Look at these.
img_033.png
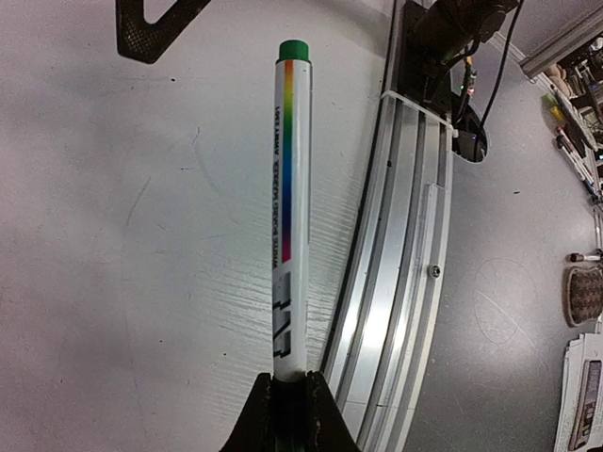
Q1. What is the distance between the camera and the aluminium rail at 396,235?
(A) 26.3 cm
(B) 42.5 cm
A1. A

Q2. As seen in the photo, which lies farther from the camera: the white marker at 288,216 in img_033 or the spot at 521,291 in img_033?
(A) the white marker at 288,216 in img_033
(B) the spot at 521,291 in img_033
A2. B

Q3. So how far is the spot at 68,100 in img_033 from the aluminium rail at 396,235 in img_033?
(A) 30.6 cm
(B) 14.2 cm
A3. A

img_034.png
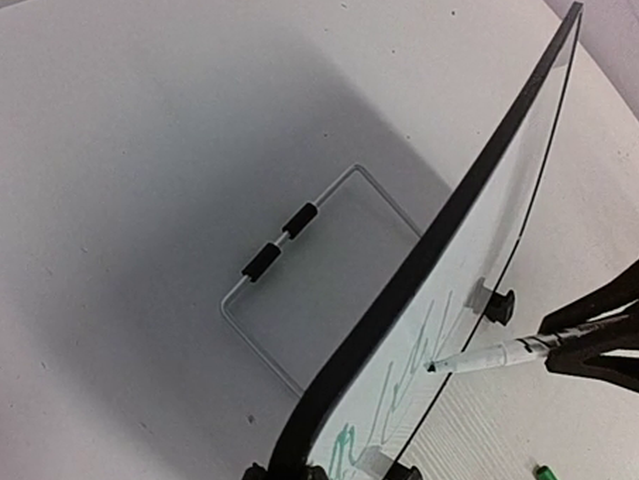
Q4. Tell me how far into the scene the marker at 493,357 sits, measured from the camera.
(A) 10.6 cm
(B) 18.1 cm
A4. B

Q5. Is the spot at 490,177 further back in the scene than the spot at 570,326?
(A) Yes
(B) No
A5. B

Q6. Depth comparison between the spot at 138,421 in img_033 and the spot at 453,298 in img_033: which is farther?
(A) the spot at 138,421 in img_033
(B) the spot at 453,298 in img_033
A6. B

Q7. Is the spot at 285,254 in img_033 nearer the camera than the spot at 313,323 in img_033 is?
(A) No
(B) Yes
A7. B

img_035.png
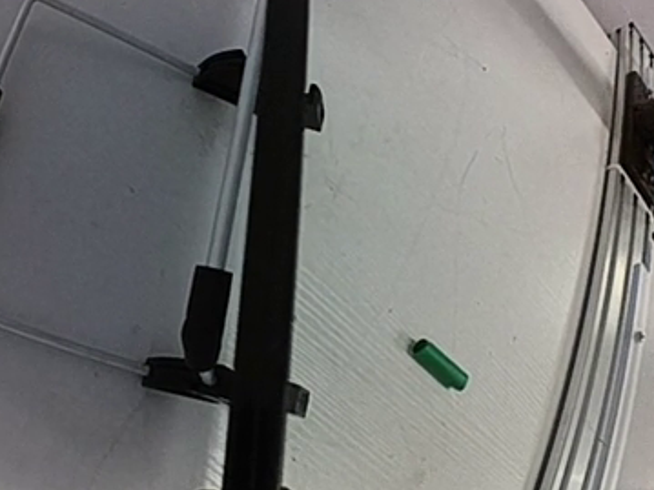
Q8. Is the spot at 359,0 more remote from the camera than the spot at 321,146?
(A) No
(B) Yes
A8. B

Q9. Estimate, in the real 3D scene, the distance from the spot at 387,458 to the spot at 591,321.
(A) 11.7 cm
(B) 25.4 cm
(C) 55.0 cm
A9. B

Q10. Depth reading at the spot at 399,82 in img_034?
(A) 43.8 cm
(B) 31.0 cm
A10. A

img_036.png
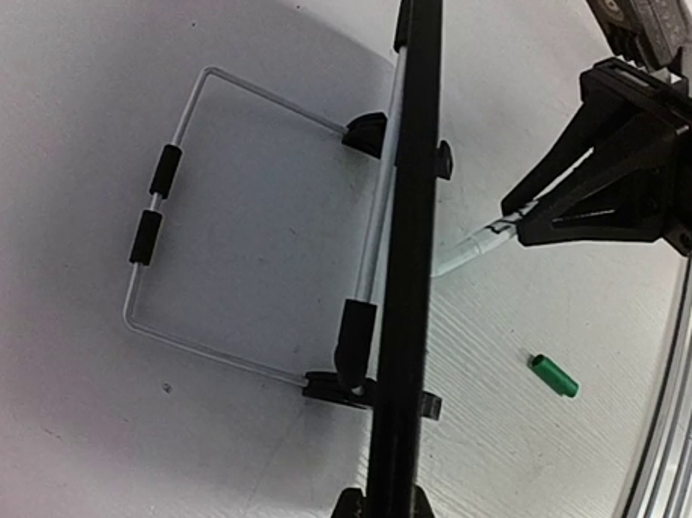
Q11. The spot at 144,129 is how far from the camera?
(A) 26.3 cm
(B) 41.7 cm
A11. A

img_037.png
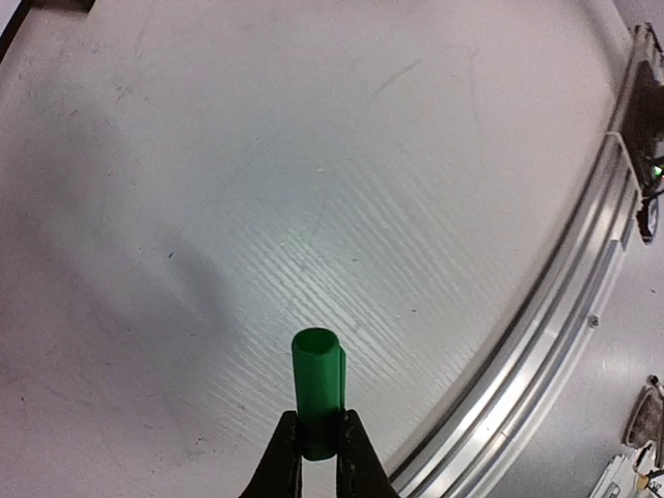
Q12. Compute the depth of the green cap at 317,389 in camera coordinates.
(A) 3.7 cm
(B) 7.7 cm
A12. B

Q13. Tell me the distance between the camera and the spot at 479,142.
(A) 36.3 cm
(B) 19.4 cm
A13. B

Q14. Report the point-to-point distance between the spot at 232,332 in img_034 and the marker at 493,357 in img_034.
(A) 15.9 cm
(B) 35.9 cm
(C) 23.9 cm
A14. A

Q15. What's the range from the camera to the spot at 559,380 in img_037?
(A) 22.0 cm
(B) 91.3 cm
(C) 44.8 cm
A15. A

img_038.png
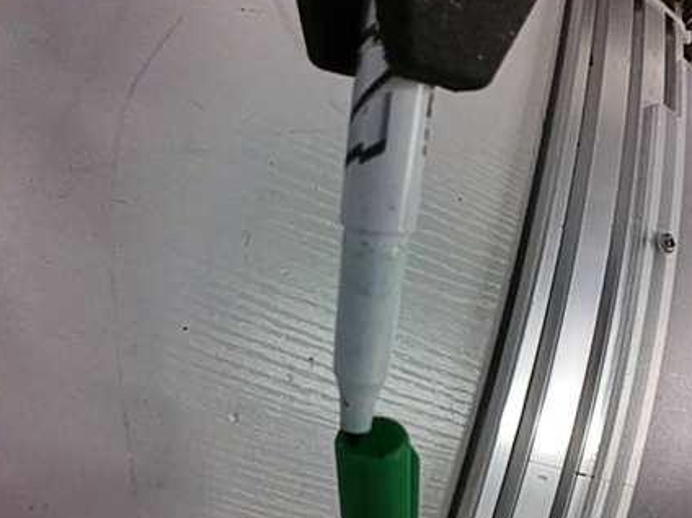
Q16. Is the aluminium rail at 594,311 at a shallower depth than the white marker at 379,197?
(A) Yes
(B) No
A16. B

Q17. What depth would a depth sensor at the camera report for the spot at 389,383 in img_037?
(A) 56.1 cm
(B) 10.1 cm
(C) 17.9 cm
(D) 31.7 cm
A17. C

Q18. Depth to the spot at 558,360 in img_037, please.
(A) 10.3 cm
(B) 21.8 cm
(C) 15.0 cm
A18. B

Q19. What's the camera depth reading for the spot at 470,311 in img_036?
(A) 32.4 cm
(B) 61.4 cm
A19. A

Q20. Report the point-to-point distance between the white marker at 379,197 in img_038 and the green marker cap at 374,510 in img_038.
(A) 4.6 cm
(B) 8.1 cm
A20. A

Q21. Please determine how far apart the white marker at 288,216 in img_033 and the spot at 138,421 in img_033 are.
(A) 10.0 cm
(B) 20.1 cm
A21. B

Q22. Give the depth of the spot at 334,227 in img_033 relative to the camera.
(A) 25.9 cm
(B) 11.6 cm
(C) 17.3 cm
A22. A

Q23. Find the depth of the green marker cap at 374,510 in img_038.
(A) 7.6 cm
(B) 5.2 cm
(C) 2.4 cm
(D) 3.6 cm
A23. A

